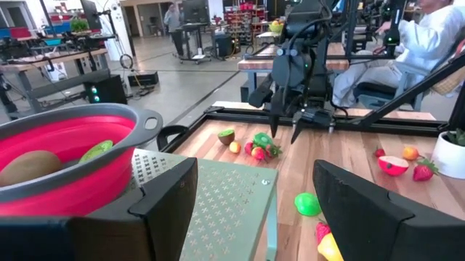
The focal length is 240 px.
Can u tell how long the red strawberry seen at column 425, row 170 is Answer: approx. 2.1 in
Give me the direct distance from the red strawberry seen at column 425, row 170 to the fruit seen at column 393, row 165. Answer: approx. 2.3 in
